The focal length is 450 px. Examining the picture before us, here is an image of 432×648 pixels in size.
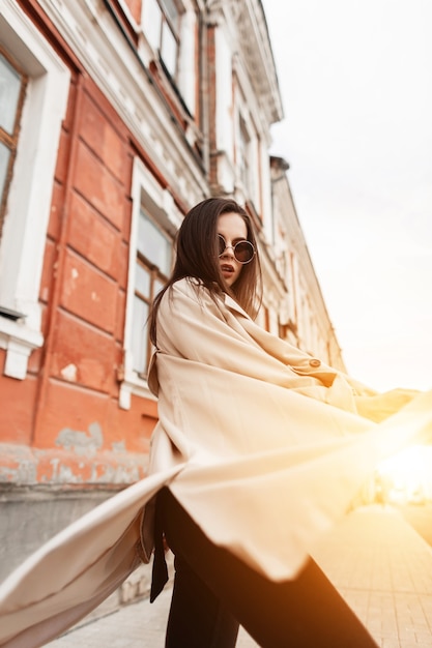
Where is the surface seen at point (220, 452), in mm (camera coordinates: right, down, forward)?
(9, 294, 1022)

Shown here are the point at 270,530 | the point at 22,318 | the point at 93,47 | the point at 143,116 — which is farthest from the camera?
the point at 143,116

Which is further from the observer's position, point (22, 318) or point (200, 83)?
point (200, 83)

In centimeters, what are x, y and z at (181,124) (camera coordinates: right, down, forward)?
(-49, -285, 639)

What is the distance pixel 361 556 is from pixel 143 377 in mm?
3194

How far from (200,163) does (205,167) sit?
38 cm

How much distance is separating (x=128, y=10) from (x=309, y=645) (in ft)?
19.1

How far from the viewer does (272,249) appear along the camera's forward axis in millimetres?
11125

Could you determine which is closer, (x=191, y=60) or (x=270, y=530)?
(x=270, y=530)

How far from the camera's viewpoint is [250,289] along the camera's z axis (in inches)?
70.9

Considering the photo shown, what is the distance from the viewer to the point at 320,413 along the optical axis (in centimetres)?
103

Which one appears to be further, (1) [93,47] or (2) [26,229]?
(1) [93,47]

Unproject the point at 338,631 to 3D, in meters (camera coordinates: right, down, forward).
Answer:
(0.24, 0.61, 0.89)

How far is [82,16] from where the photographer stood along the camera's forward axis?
399cm

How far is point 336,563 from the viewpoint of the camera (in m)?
4.59

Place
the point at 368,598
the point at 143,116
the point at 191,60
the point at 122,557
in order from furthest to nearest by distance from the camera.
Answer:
the point at 191,60 → the point at 143,116 → the point at 368,598 → the point at 122,557

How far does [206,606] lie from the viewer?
3.70ft

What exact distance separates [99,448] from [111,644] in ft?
4.14

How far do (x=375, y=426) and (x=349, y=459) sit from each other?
137 millimetres

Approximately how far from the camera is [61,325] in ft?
10.3

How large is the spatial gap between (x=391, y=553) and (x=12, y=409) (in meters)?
4.55

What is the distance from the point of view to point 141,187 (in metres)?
4.84

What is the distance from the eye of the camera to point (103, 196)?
154 inches
